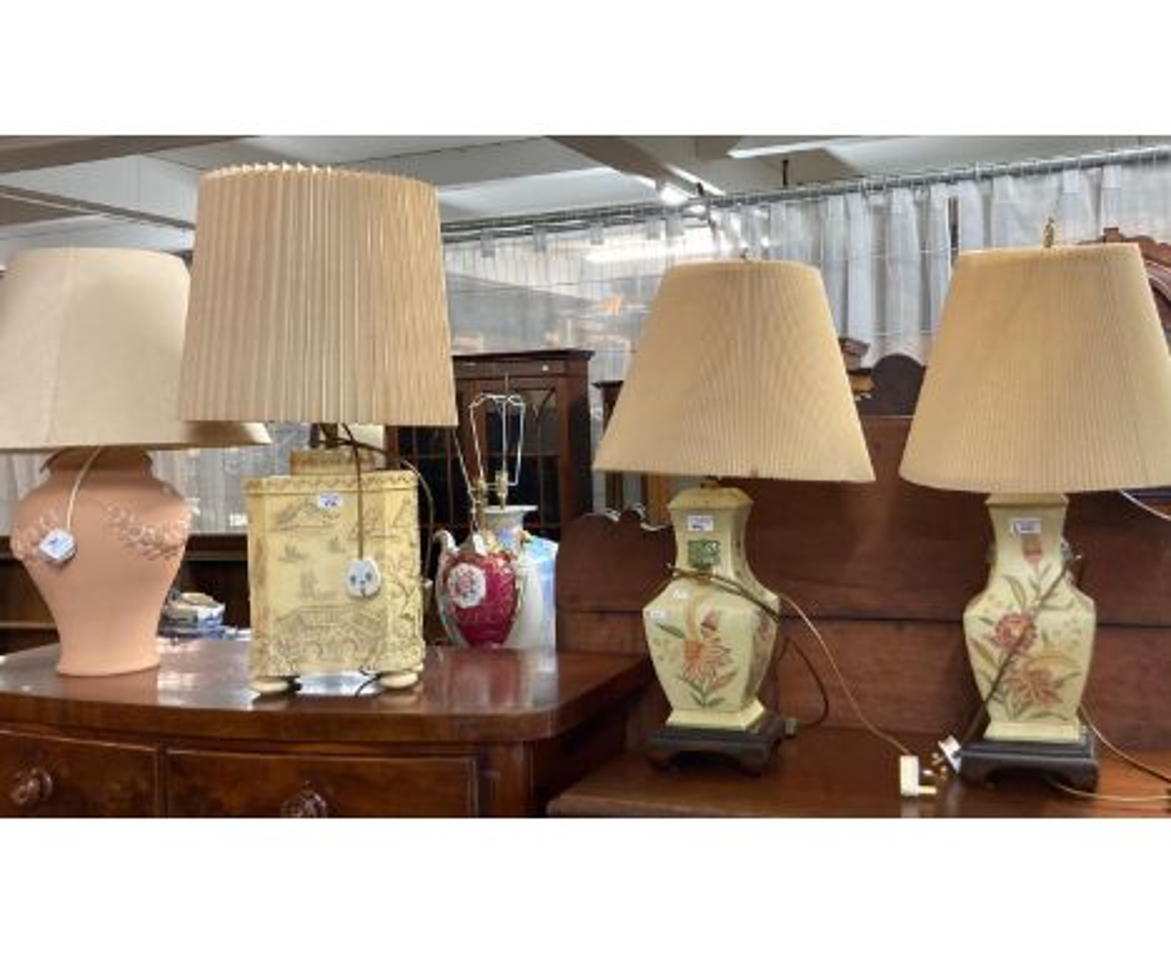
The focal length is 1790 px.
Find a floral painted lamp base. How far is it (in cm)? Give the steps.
Location: (1032, 646)
Edge pixels: (1027, 496), (1034, 769)
Apparent size = √((1034 - 1027)² + (769 - 496)²) = 273 px
Actual size ≈ 35.4 cm
Distance = focal length · actual size / apparent size = 1790 · 35.4 / 273 = 232.1 cm
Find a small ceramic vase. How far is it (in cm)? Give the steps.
Location: (529, 576)
Edge pixels: (511, 506), (544, 646)
Apparent size = √((544 - 511)² + (646 - 506)²) = 144 px
Actual size ≈ 28.6 cm
Distance = focal length · actual size / apparent size = 1790 · 28.6 / 144 = 355.5 cm
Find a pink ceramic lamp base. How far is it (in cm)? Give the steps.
Location: (103, 556)
Edge pixels: (103, 451), (108, 674)
Apparent size = √((108 - 103)² + (674 - 451)²) = 223 px
Actual size ≈ 33.2 cm
Distance = focal length · actual size / apparent size = 1790 · 33.2 / 223 = 266.5 cm
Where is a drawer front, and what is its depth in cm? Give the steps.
Location: (319, 784)
Edge pixels: (168, 784), (476, 787)
Apparent size = √((476 - 168)² + (787 - 784)²) = 308 px
Actual size ≈ 41.0 cm
Distance = focal length · actual size / apparent size = 1790 · 41.0 / 308 = 238.3 cm
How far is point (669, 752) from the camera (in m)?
2.438
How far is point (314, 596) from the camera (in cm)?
246.4
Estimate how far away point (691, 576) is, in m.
2.453
